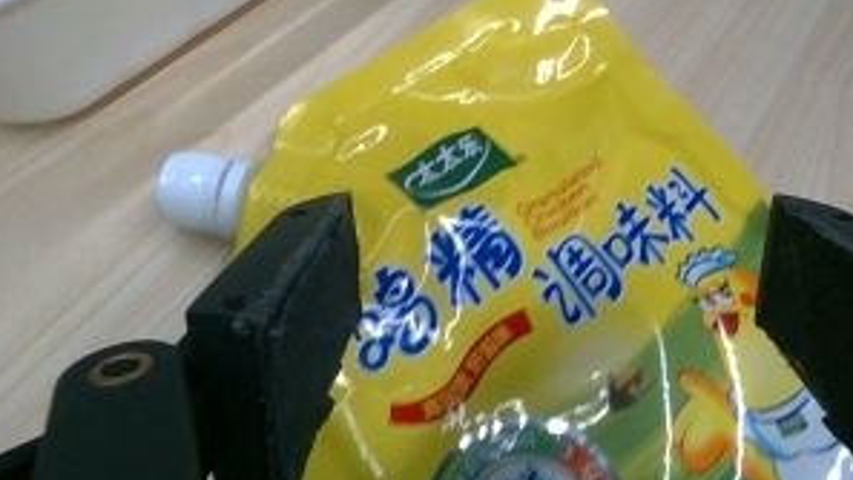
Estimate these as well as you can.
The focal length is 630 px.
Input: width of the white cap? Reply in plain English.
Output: The width of the white cap is 2.1 cm.
